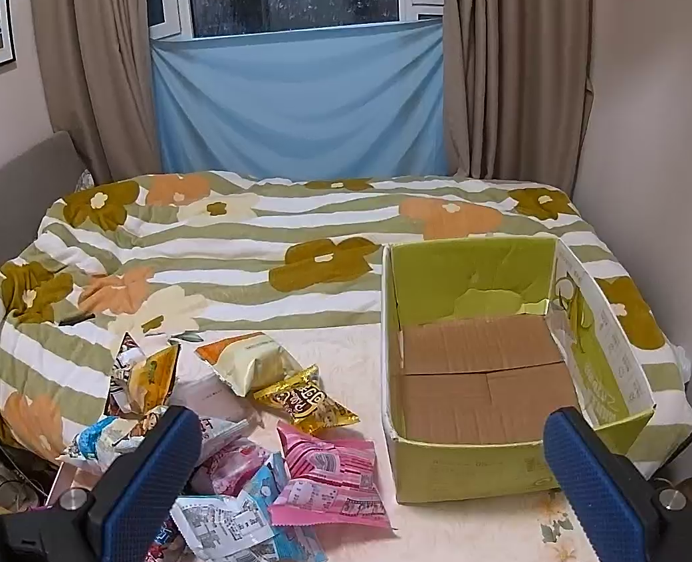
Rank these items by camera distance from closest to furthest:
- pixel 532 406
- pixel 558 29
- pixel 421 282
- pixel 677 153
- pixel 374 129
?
pixel 532 406 → pixel 421 282 → pixel 677 153 → pixel 558 29 → pixel 374 129

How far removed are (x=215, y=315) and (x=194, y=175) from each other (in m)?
0.77

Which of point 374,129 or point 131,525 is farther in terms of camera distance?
point 374,129

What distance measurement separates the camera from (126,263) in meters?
1.17

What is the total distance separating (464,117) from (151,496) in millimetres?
1538

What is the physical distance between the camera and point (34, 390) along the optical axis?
0.75m

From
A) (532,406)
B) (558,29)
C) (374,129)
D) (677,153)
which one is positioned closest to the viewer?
(532,406)

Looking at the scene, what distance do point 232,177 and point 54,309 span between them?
86.2 cm

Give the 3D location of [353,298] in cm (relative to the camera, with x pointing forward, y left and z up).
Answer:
(91.7, -1.8, -4.0)

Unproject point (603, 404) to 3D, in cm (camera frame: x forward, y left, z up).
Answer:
(37.1, -28.4, -13.6)

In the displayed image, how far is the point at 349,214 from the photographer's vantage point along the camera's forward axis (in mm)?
1211

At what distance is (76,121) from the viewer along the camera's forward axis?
139.1cm

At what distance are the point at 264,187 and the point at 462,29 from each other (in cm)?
91.3

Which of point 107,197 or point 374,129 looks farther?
point 374,129

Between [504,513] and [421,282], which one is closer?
[504,513]

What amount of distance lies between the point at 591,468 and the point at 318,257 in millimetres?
998

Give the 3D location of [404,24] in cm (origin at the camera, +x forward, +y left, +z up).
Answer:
(136.3, -21.4, 101.0)

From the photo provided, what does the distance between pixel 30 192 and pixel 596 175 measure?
2.11 meters

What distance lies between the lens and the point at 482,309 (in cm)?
57.2

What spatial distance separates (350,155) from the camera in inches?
66.59

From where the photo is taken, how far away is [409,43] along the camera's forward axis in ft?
4.61

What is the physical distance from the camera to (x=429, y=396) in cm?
47.7

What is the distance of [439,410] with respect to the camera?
459mm
